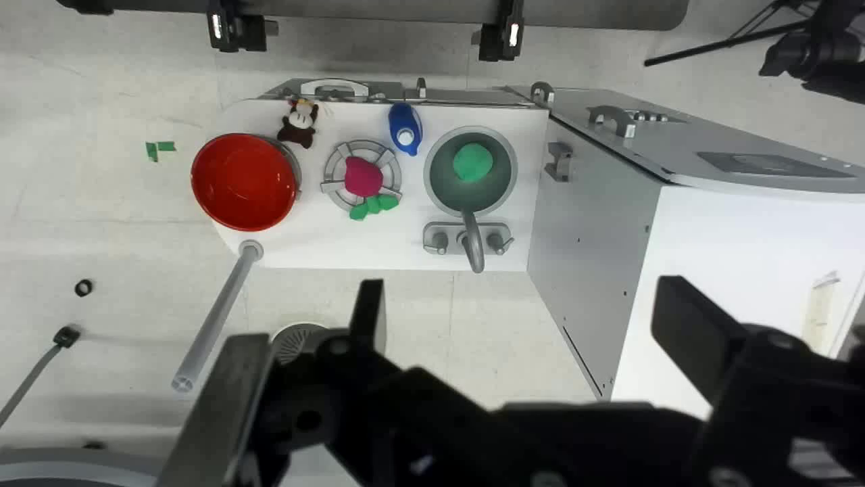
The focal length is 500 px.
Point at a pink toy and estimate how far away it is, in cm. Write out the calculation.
Position in the image: (365, 178)
Edges: (345, 176), (382, 177)
Apparent size = sqrt((382 - 345)^2 + (177 - 176)^2) = 37 px
Physical size: about 6.0 cm
Depth = focal length * physical size / apparent size = 500 * 6.0 / 37 = 81.1 cm
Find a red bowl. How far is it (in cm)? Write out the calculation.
Position in the image: (244, 187)
Edges: (227, 226), (259, 138)
Apparent size = sqrt((259 - 227)^2 + (226 - 138)^2) = 94 px
Physical size: about 15.0 cm
Depth = focal length * physical size / apparent size = 500 * 15.0 / 94 = 79.8 cm
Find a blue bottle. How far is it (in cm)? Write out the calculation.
Position in the image: (407, 132)
Edges: (402, 103), (408, 154)
Apparent size = sqrt((408 - 402)^2 + (154 - 103)^2) = 51 px
Physical size: about 8.4 cm
Depth = focal length * physical size / apparent size = 500 * 8.4 / 51 = 82.4 cm
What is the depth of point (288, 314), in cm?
142.3
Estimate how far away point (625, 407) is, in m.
0.097
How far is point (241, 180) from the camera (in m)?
0.826
